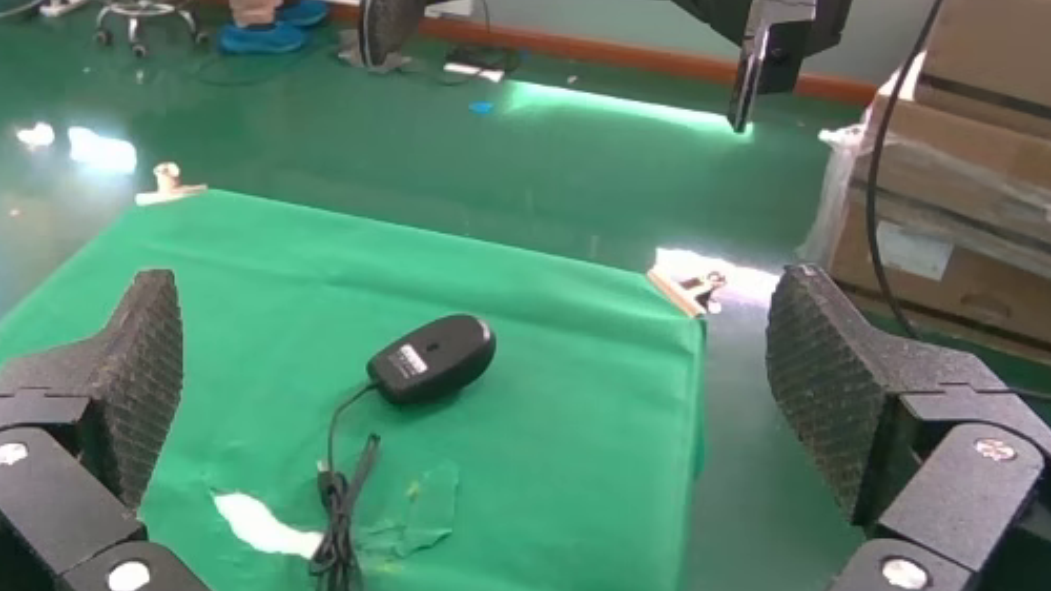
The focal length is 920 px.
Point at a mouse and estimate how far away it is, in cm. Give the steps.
Pixel: (434, 356)
Edge pixels: (416, 328), (449, 394)
Size in the image = sqrt((449 - 416)**2 + (394 - 328)**2) = 74 px
True size ~ 6.2 cm
Depth = focal length * true size / size in the image = 920 * 6.2 / 74 = 77.1 cm
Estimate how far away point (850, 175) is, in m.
1.953
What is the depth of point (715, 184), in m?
2.593
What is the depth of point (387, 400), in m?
0.734
